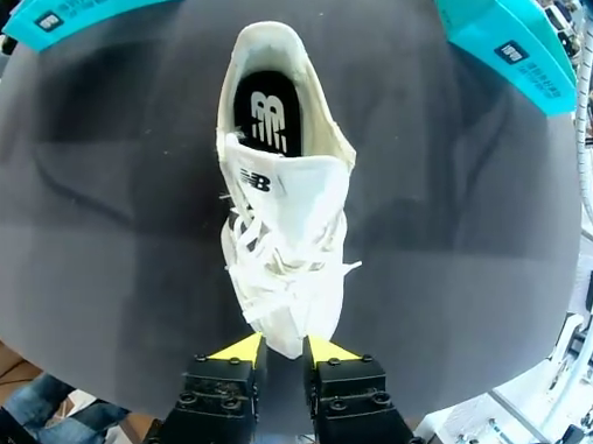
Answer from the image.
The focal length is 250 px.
farther item, the point at [158, 328] vs the point at [472, 360]:
The point at [472, 360].
farther item, the point at [119, 72] vs the point at [462, 347]:
The point at [462, 347].
real distance the point at [434, 125] to the point at [462, 347]:
33.8 cm.
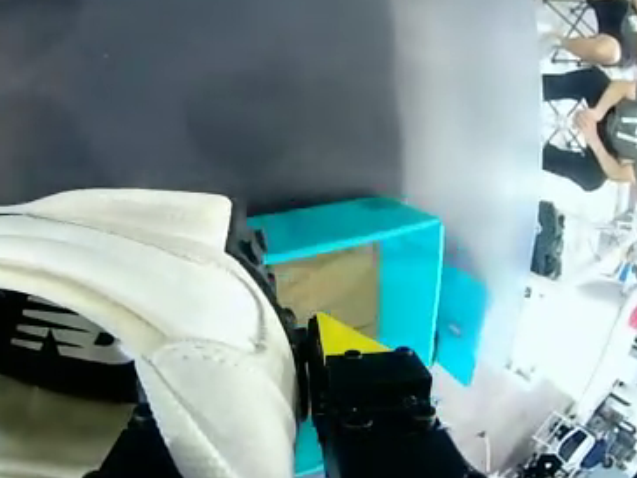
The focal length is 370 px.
farther item, the point at [571, 7] vs the point at [86, 55]:
The point at [571, 7].
farther item, the point at [340, 239] vs the point at [496, 56]:
The point at [496, 56].
real distance the point at [496, 56] to the point at [398, 333]:
49.4 cm.
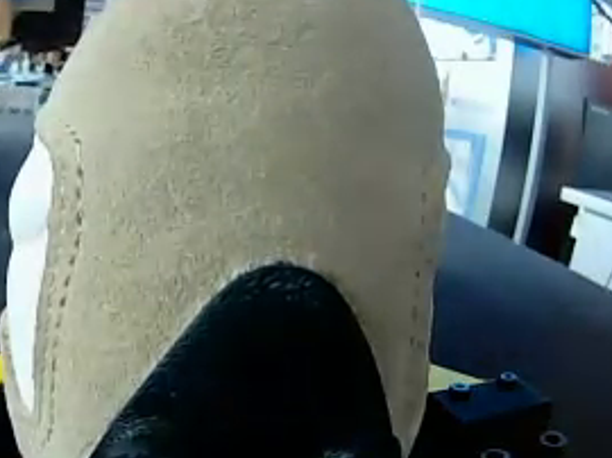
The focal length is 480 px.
farther item, the point at [542, 236] vs the point at [357, 436]:
The point at [542, 236].
farther item, the point at [556, 98] vs the point at [395, 386]:
The point at [556, 98].
real distance the point at [357, 436] to the point at [556, 98]:
210.3 cm.
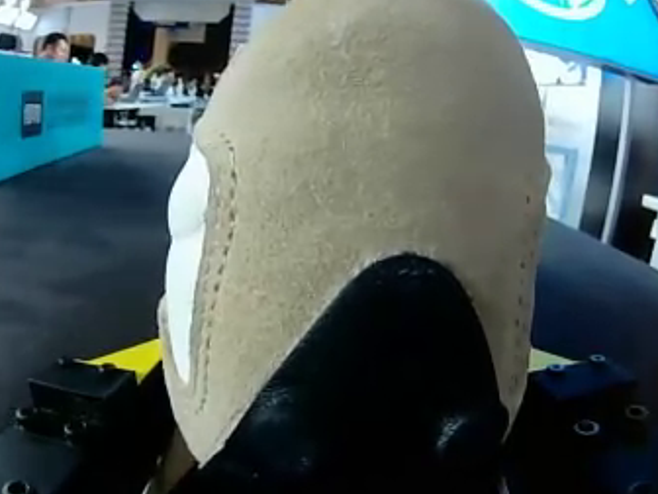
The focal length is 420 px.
farther item, the point at [194, 38] vs the point at [476, 183]:
The point at [194, 38].
farther item, the point at [261, 148] vs the point at [592, 345]:
The point at [592, 345].
real distance the point at [261, 148] to the point at [194, 38]:
632.1 cm.
